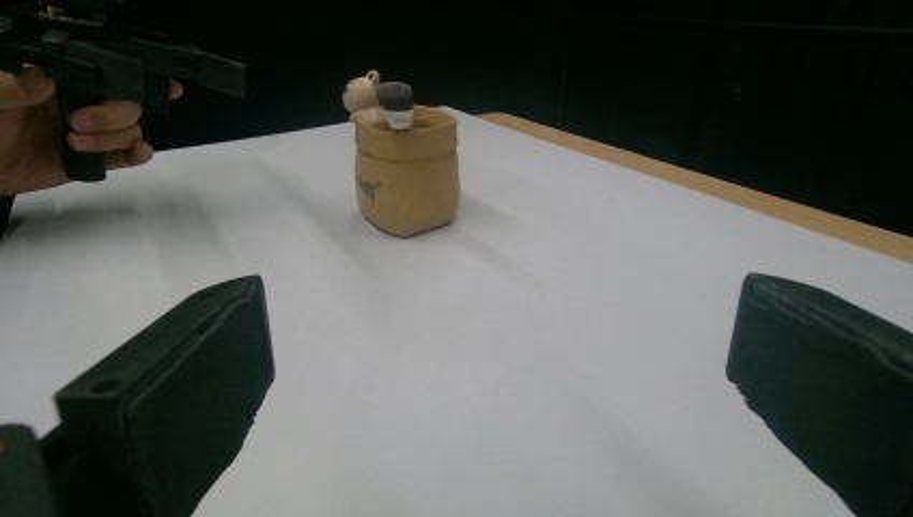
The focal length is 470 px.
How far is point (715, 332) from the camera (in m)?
0.248
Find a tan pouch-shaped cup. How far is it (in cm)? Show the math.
Position in the image: (408, 164)
Opposite edges: (405, 130), (410, 236)
Apparent size = √((410 - 405)² + (236 - 130)²) = 106 px
Real size ≈ 7.4 cm
Depth = focal length · real size / apparent size = 470 · 7.4 / 106 = 32.8 cm
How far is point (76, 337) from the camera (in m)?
0.243
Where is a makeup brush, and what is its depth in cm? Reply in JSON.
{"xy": [395, 91], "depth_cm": 26.9}
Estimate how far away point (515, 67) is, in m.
1.380
